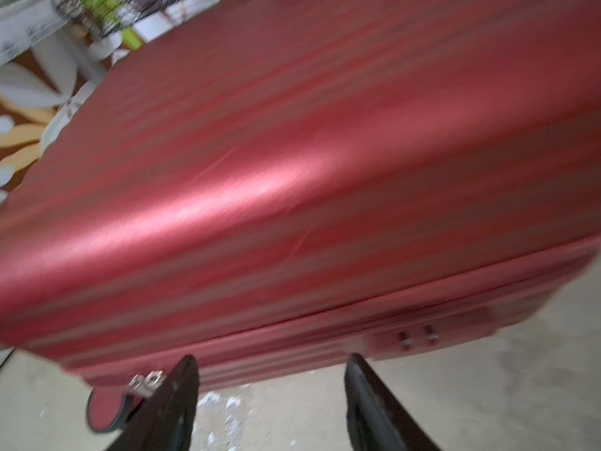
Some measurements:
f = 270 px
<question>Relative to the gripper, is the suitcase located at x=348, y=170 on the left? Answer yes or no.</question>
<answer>No.</answer>
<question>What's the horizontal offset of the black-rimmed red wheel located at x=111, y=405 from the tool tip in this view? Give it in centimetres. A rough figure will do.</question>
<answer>Left 17 centimetres.</answer>
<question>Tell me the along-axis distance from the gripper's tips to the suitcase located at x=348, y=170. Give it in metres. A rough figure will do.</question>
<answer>0.04 metres.</answer>
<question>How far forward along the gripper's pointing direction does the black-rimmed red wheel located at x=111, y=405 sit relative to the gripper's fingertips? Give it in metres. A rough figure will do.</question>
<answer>0.11 metres.</answer>
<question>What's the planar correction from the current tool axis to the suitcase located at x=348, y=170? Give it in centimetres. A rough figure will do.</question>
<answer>Right 3 centimetres and up 6 centimetres.</answer>
